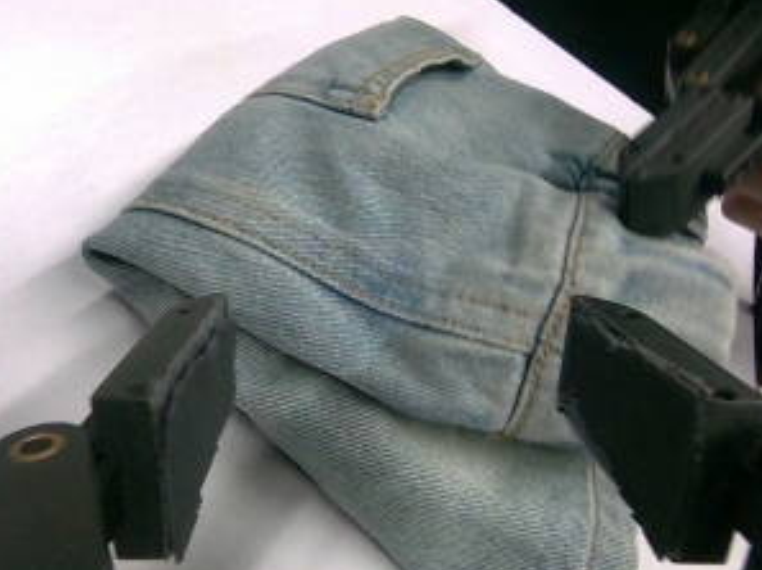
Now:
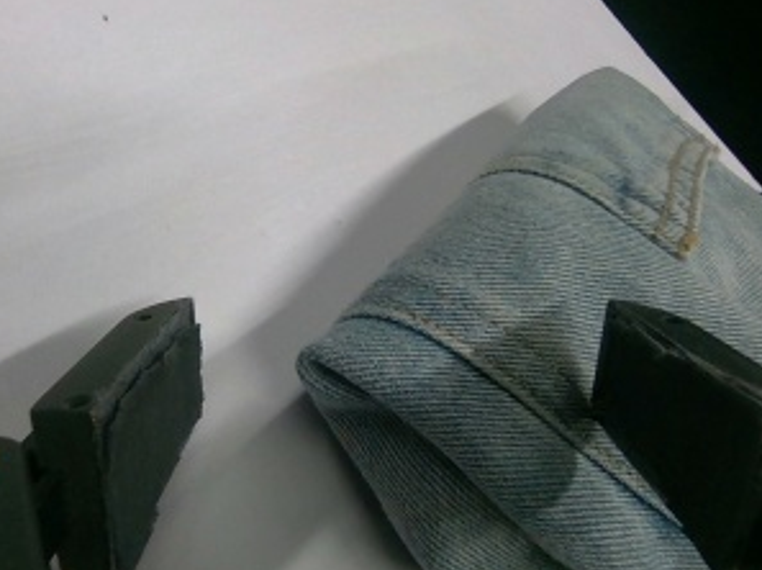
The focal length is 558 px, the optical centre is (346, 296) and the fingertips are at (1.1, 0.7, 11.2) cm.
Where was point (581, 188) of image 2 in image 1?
[292, 94]
